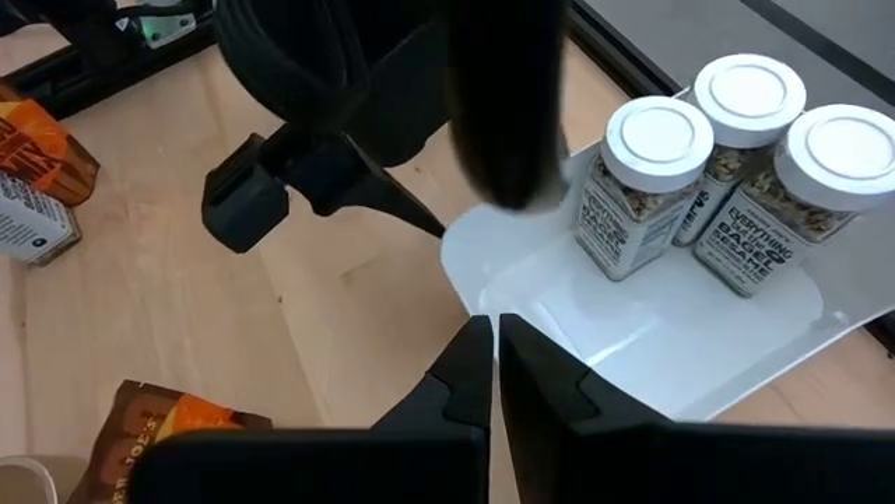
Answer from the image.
Q: If this photo were rotated a quarter turn anticlockwise, which part would the white-capped spice jar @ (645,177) end up in, bottom or top?
A) bottom
B) top
A: B
Q: When listing objects in order starting from the image's right edge, does the white-capped spice jar come before or after the gripper?
A) before
B) after
A: A
